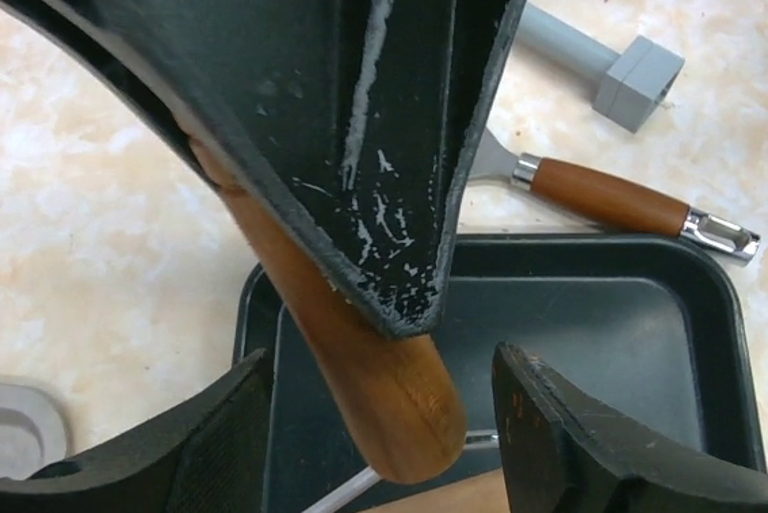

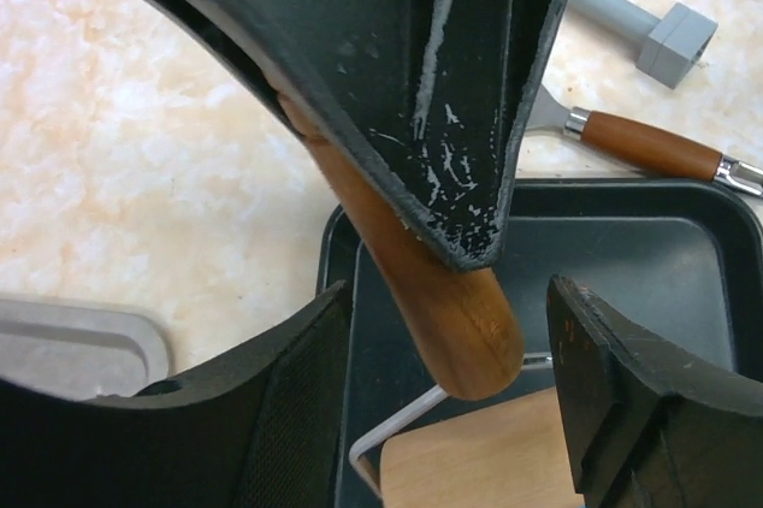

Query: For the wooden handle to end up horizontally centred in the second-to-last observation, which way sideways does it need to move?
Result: left
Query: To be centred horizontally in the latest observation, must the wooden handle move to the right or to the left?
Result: left
